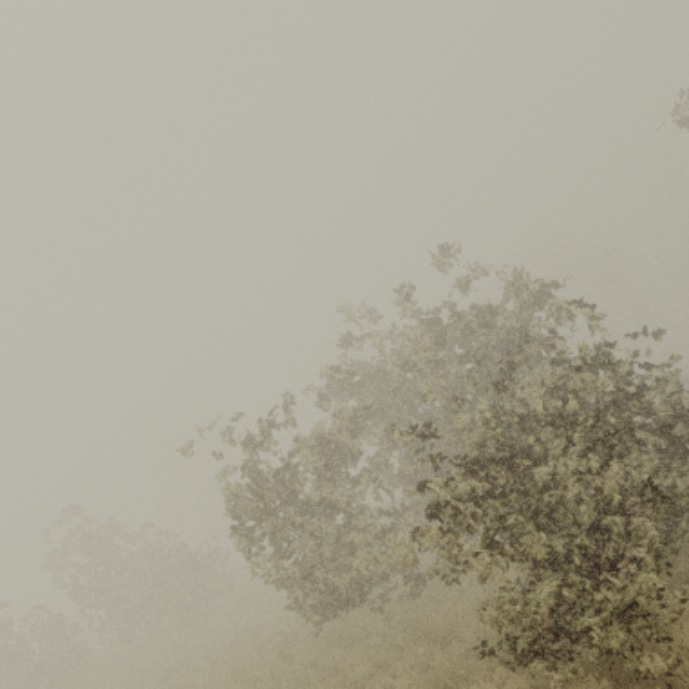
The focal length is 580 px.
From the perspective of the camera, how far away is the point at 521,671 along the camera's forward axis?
26.4ft

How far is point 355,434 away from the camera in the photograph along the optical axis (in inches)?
520

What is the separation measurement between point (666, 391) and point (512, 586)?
4.81 meters

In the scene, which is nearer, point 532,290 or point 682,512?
point 682,512

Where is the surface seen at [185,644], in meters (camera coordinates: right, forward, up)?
(-5.93, 20.56, -11.30)

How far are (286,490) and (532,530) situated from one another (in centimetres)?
668

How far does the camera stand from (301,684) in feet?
36.9

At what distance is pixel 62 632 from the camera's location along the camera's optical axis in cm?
2394

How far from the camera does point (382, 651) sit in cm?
1060

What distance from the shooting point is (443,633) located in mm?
10642

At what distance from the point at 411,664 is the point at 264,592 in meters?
17.9

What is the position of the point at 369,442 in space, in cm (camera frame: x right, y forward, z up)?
(65, 1392, -247)

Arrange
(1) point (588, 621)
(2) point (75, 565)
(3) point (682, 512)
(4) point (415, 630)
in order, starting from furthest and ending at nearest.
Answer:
1. (2) point (75, 565)
2. (4) point (415, 630)
3. (3) point (682, 512)
4. (1) point (588, 621)

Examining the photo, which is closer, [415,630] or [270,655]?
[415,630]

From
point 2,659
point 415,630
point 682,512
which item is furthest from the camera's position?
point 2,659

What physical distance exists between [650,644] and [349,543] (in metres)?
6.60

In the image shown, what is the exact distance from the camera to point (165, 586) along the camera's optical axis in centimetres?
2530

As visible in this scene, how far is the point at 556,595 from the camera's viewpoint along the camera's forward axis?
6124 millimetres

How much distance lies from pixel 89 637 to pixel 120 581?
16412 mm

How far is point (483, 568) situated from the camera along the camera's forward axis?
5.79 meters

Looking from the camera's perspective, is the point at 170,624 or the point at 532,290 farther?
the point at 170,624

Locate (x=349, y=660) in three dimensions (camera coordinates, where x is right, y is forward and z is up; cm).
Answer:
(11, 1053, -622)
